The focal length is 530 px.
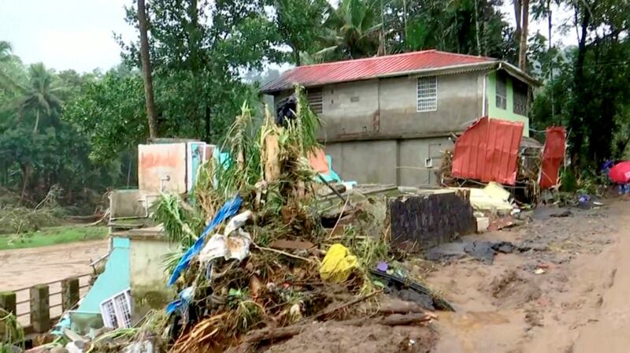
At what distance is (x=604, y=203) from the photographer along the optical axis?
16.9 metres

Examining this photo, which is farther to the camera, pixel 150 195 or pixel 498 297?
pixel 150 195

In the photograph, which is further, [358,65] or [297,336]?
[358,65]

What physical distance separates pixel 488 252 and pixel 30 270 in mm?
16977

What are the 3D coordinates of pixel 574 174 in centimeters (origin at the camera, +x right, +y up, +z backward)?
(1085, 8, -2233)

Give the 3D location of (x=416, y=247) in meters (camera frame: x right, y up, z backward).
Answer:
(1.65, -1.14, -8.66)

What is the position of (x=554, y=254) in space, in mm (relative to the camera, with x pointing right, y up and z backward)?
(3896, -1273, -8680)

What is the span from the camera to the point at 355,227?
699 centimetres

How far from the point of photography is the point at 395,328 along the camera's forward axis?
492cm

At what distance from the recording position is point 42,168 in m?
34.8

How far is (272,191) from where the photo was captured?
233 inches

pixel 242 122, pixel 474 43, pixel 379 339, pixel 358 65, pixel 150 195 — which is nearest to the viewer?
pixel 379 339

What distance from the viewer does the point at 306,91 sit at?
66.1 feet

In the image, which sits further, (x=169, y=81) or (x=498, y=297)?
(x=169, y=81)

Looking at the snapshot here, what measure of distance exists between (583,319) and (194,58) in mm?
14472

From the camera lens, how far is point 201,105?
55.9 ft

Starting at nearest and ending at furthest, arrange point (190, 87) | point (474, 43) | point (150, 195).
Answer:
point (150, 195) → point (190, 87) → point (474, 43)

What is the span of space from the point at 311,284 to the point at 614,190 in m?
18.8

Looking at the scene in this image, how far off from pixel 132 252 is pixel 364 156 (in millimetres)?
12684

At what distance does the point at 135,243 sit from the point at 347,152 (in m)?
12.9

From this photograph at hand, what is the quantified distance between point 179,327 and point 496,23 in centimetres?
2190

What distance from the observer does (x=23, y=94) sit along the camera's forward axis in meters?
35.4

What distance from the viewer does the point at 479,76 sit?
16.8 m
